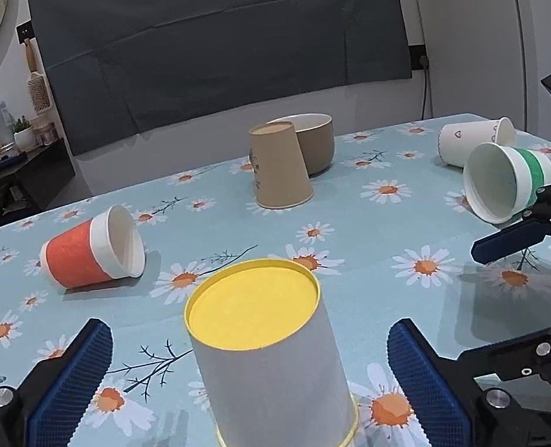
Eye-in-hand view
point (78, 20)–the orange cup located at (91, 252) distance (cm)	94
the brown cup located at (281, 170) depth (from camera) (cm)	39
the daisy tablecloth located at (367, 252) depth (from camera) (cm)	30
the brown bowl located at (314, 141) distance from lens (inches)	17
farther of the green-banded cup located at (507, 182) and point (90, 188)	point (90, 188)
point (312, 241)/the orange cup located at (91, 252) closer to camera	orange cup located at (91, 252)
